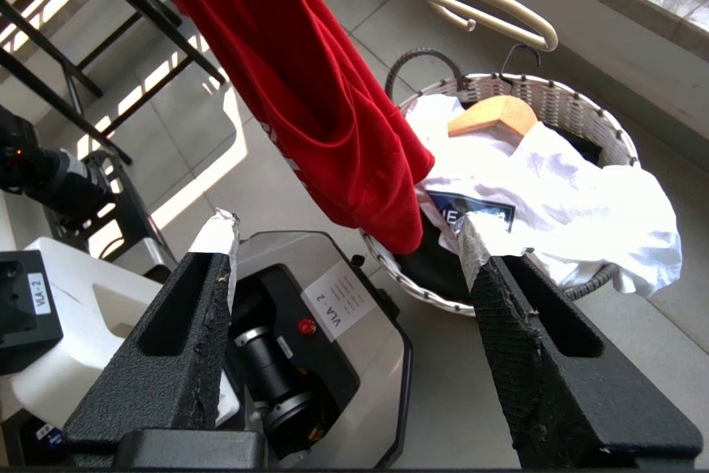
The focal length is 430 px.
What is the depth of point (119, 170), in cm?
71.6
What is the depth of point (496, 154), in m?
0.622
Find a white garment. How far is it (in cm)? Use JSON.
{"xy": [586, 213], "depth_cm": 51.8}
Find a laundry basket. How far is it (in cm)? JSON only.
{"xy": [566, 108], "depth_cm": 61.2}
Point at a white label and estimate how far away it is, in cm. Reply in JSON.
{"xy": [338, 299], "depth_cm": 72.4}
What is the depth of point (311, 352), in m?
0.721
